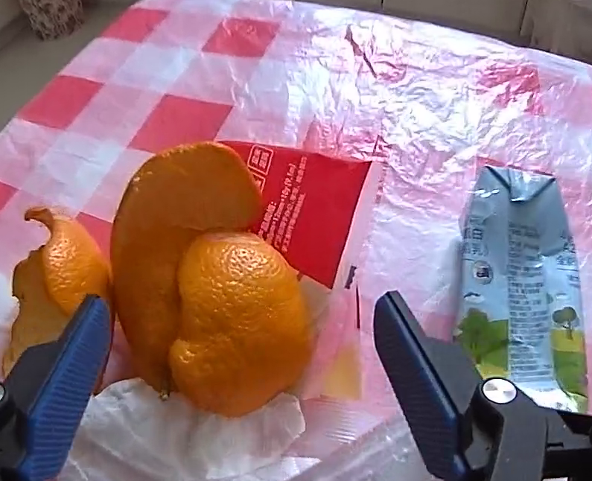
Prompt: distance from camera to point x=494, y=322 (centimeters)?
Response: 17 cm

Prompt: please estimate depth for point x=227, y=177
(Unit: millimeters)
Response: 179 mm

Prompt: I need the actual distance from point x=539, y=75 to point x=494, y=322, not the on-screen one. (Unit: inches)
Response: 10 in

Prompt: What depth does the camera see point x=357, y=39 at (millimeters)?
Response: 344 mm

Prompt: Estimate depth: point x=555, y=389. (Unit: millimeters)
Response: 152 mm

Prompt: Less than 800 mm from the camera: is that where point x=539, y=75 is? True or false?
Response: true

